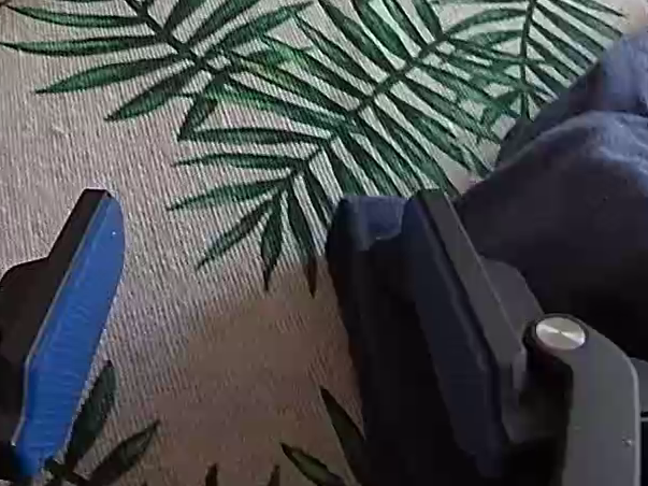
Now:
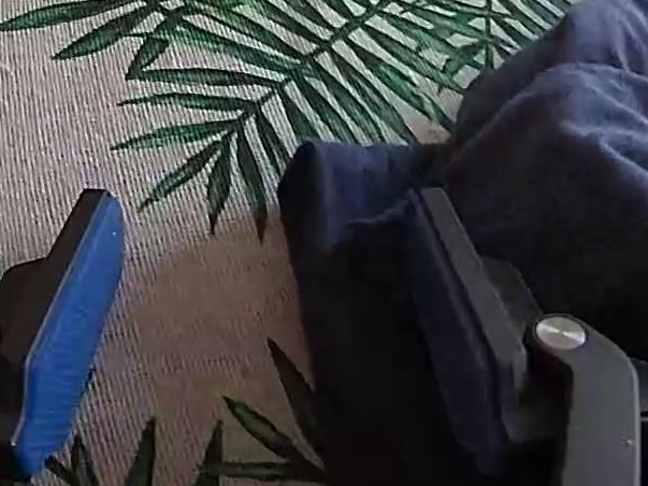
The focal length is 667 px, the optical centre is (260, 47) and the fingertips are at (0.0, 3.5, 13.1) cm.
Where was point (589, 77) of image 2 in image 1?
[618, 124]
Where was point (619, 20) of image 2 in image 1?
[647, 68]
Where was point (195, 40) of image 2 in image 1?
[242, 99]
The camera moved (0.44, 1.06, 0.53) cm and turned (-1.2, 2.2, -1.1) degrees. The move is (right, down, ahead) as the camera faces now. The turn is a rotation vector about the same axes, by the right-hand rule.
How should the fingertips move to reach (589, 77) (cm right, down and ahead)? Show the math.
Same point in image 1: (618, 124)
Lens distortion: too large to triangulate
Estimated depth ~ 13.7 cm
Right of the camera ~ 7.4 cm
Down from the camera ~ 0.7 cm
From the fingertips = (right, down, depth) - fingertips = (7.4, 0.7, 13.7) - (0.0, 3.5, 13.1) = (7.4, -2.8, 0.6) cm
Would the fingertips close on that exact spot? no
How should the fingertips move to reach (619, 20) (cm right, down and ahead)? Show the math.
Same point in image 1: (647, 68)
Lens distortion: too large to triangulate
Estimated depth ~ 16.0 cm
Right of the camera ~ 9.6 cm
Down from the camera ~ -0.7 cm
From the fingertips = (right, down, depth) - fingertips = (9.6, -0.7, 16.0) - (0.0, 3.5, 13.1) = (9.6, -4.2, 2.9) cm
Would the fingertips close on that exact spot? no
